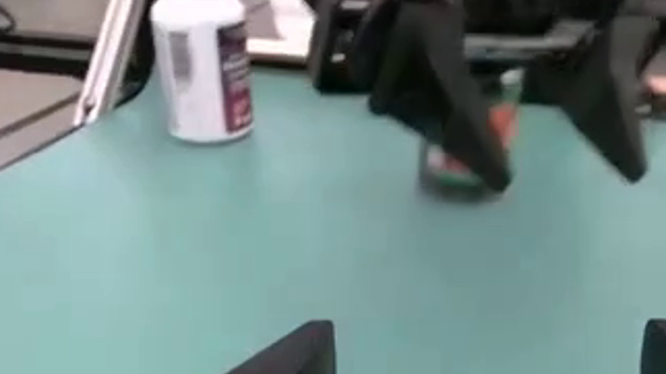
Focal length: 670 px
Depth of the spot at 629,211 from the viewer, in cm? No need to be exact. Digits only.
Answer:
42
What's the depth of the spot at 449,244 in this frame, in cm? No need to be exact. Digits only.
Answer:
39
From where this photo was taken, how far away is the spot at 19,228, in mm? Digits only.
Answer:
411
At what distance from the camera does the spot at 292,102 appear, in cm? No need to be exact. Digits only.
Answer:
60
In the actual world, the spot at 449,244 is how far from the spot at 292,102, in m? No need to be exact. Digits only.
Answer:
0.25
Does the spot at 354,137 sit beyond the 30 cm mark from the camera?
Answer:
Yes
